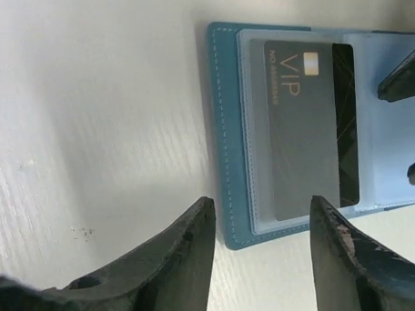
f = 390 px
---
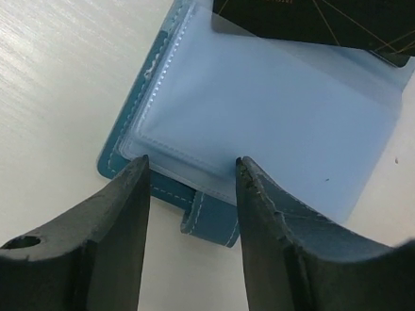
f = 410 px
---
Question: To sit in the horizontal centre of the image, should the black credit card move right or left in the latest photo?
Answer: left

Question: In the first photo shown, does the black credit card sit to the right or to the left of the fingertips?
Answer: right

